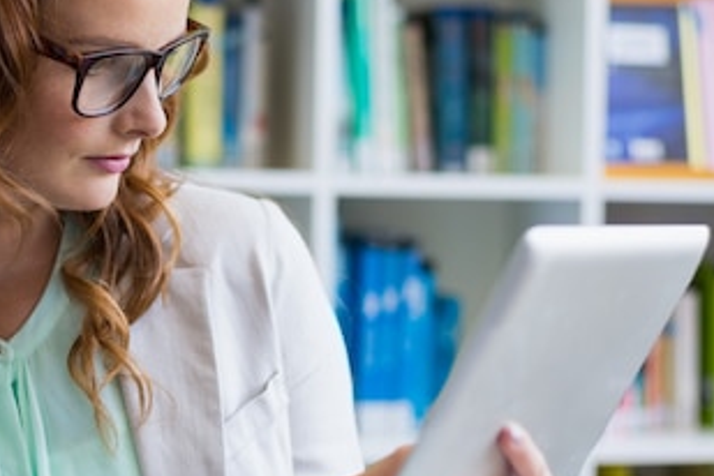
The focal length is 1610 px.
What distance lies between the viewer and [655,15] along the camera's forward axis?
2.76 m

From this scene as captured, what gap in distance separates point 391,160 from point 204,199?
1.11 m

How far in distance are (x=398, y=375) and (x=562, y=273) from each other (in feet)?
5.37

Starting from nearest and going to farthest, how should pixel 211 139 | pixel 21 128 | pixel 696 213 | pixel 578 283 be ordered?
pixel 578 283
pixel 21 128
pixel 211 139
pixel 696 213

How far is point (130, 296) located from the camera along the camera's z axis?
4.74 feet

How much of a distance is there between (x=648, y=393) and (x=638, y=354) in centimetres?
161

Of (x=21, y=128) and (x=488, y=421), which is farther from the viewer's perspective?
(x=21, y=128)

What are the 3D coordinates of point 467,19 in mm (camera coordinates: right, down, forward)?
(181, -357, 2658)

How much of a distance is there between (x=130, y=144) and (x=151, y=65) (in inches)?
2.8

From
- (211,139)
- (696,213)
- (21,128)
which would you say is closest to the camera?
(21,128)

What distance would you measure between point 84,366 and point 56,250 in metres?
0.14

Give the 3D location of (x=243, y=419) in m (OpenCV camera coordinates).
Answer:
(-0.10, 0.16, 1.44)

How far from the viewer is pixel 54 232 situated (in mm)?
1498

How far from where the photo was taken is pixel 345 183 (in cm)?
250

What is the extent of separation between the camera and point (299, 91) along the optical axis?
8.45ft

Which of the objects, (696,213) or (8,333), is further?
(696,213)

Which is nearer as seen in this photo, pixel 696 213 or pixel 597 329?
pixel 597 329

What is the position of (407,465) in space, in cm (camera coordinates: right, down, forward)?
(3, 14, 102)

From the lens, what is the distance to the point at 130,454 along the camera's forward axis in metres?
1.43

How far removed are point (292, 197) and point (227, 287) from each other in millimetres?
1138

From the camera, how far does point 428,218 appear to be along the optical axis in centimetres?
288

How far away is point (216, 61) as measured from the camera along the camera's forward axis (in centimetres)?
253

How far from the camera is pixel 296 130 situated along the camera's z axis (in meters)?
2.58
